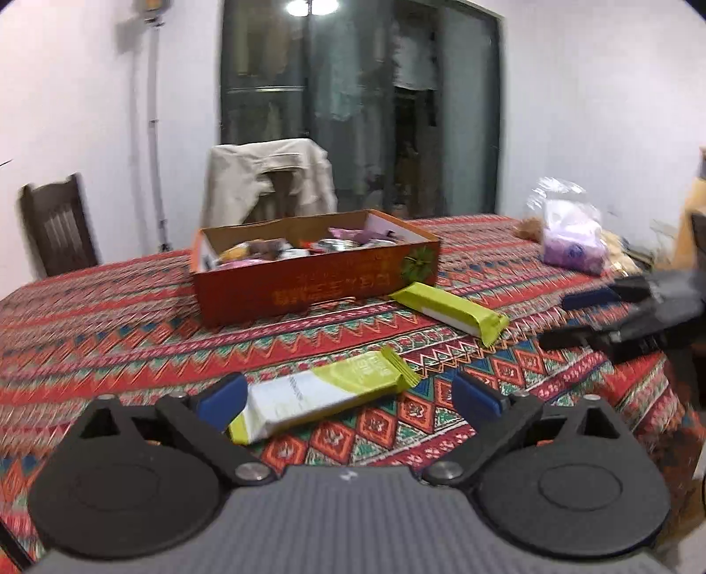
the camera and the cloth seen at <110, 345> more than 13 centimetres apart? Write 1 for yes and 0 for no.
1
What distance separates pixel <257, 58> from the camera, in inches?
65.1 inches or so.
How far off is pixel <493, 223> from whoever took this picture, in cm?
It's roughly 83.2 centimetres from the lens.
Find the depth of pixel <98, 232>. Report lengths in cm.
Its depth is about 101.4 centimetres.
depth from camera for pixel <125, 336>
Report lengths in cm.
Around 33.0 centimetres.
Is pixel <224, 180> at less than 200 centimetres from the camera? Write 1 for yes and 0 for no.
1
